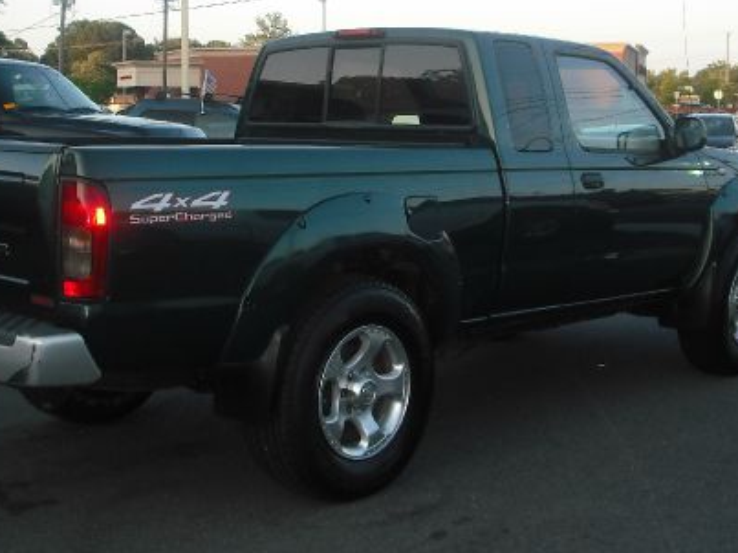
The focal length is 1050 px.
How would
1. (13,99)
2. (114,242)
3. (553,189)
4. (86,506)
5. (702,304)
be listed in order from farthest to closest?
(13,99)
(702,304)
(553,189)
(86,506)
(114,242)

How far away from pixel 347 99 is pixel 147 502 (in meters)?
2.24

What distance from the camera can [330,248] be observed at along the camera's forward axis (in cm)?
387

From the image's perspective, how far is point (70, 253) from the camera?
3.32m

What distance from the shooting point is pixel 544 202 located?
487 centimetres

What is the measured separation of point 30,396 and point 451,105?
88.9 inches

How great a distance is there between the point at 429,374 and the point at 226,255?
3.82 feet

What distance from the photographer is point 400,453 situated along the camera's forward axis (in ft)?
14.0

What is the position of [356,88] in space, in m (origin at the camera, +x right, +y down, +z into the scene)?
(-0.06, -0.94, 5.22)

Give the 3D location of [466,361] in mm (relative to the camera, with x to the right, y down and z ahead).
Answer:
(601, 526, 6611)

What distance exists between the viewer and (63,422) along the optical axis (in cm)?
506

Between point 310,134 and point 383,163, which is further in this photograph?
point 310,134

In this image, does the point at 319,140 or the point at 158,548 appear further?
the point at 319,140

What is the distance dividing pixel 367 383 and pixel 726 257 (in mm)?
2792

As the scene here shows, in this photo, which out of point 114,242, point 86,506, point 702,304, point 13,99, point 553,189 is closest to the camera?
point 114,242

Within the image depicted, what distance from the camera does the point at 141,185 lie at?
3327mm

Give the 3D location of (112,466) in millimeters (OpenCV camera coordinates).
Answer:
(-1100, 812, 4521)

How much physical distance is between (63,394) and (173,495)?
2.06 feet

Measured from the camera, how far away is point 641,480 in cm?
443

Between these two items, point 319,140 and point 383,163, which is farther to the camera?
point 319,140

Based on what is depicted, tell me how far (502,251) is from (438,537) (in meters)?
1.41

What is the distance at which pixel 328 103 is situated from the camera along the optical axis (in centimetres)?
533

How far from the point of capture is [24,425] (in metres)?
5.04
